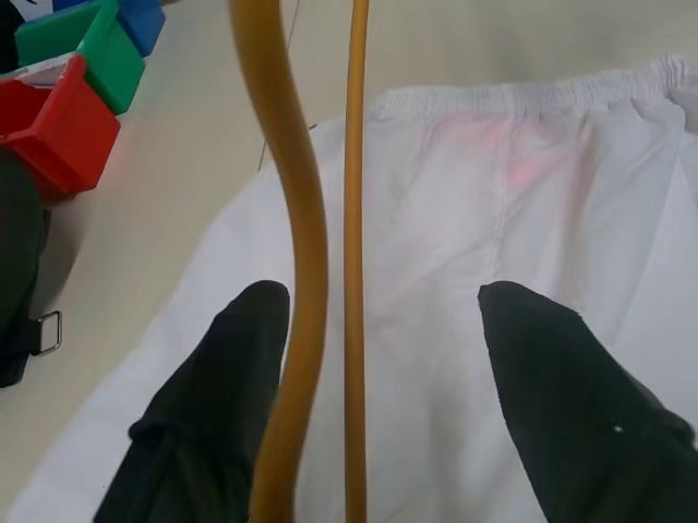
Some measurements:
Along the camera's viewing axis, point [530, 263] is 23 centimeters out.
The depth of point [530, 47] is 34 centimeters.
For point [465, 203] versus point [414, 88], the deeper object is point [414, 88].
The straight-line distance between point [414, 88] and point [673, 118] is 17 centimeters.
Looking through the camera, point [227, 216] is about 31 centimeters away.
Point [256, 209] has a depth from the camera of 30 centimeters.
